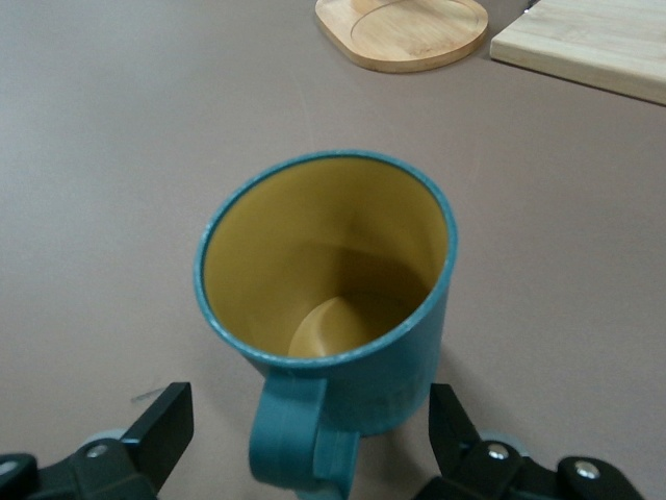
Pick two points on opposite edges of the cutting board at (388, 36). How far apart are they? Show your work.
Actual size ≈ 15.2 cm
Edge pixels: (328, 36), (484, 36)
Size in the image = 484 - 328 = 156 px
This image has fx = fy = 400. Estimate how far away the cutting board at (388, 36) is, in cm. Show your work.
Depth = focal length * actual size / size in the image = 400 * 15.2 / 156 = 39.0 cm
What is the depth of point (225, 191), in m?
0.30
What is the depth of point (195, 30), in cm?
49.0
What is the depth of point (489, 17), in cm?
38.6
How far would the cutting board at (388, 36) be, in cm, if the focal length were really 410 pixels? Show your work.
Depth = focal length * actual size / size in the image = 410 * 15.2 / 156 = 39.9 cm
